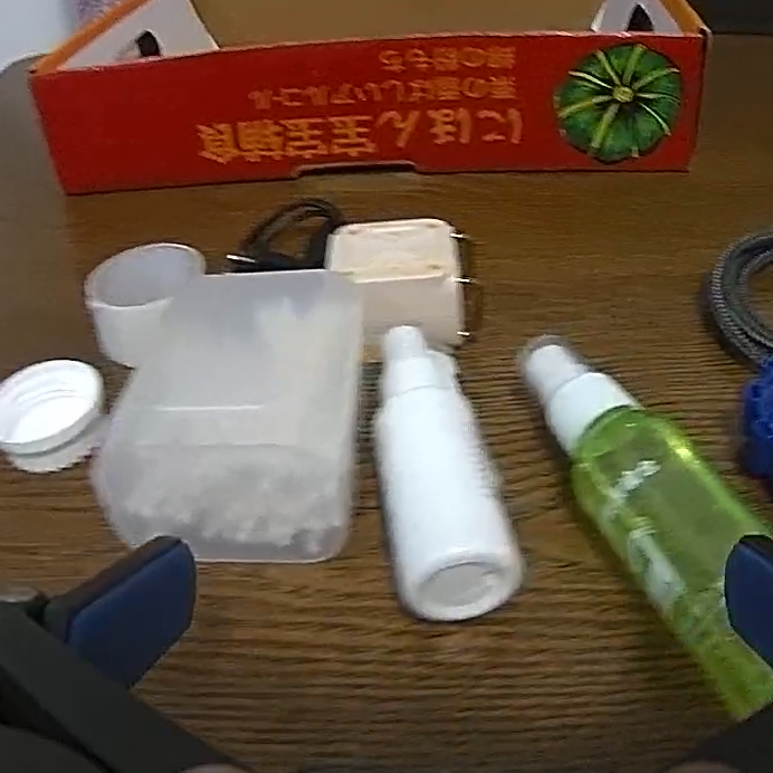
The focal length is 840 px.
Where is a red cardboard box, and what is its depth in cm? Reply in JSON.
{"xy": [413, 58], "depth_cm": 36.2}
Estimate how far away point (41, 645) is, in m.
0.079
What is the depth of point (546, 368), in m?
0.245
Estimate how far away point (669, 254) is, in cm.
33.7
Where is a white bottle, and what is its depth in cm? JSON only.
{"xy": [457, 562], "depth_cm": 18.6}
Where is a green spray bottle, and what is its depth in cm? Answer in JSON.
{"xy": [643, 487], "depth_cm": 19.7}
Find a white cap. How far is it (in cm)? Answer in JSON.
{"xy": [569, 391], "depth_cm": 23.2}
